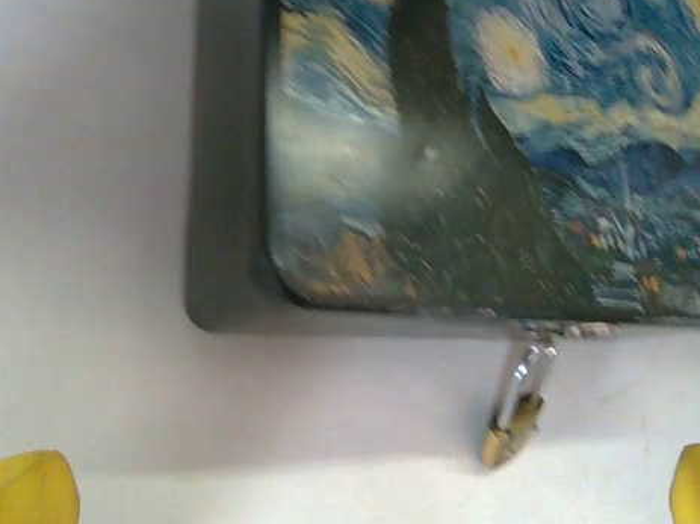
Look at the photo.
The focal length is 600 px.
Camera distance of the padlock at pixel (513, 425)? Tell me briefly.

It's roughly 24.7 cm from the lens.

From the camera's point of view, how much farther is the spot at pixel (64, 343) than the spot at pixel (345, 100)? Tell me briefly.

The gap is 3.2 cm.

Please report the distance between the lens and the spot at pixel (292, 82). Tell me briefly.

Close to 15.6 cm.

When you look at this photo, can you tell me which of the two, the spot at pixel (664, 5) or the spot at pixel (253, 258), is positioned farther away from the camera that took it? Tell me briefly.

It would be the spot at pixel (664, 5).

Range to the spot at pixel (148, 110)? Tell me briefly.

22.3 cm or so.

Judge whether the spot at pixel (330, 399) lies more than 11 cm away from the camera. Answer yes or no.

Yes

